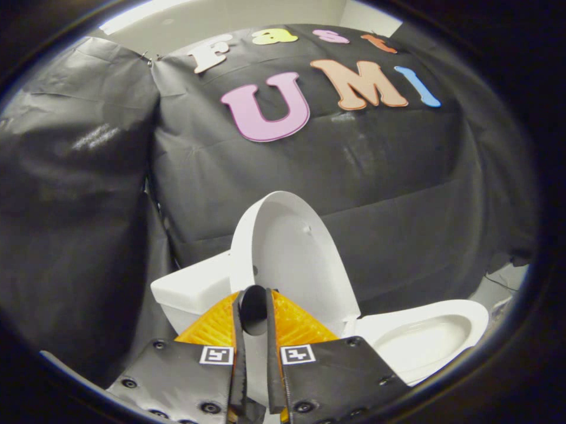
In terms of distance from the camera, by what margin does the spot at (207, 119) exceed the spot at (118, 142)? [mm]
203 mm
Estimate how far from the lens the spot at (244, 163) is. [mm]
617 mm
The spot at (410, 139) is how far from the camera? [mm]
573 mm
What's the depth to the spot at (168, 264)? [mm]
515 mm
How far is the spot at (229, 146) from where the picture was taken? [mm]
614 mm
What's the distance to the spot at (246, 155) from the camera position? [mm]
616 mm
